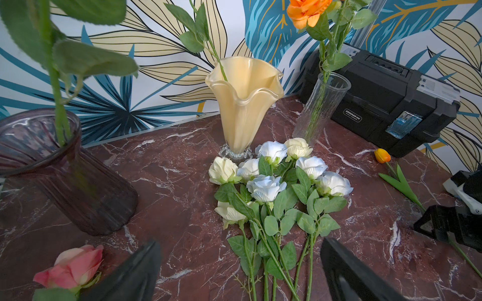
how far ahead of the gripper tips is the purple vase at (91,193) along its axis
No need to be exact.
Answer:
14 cm
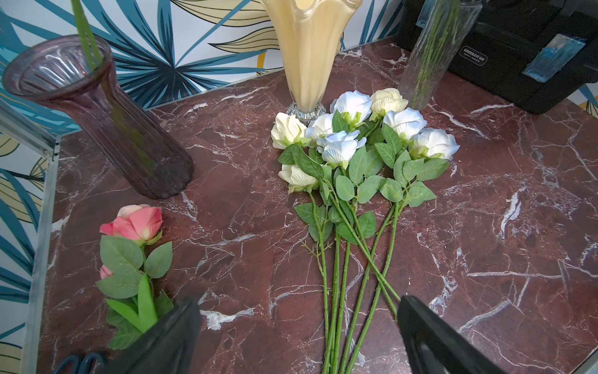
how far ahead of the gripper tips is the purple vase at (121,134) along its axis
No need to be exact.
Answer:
20 cm
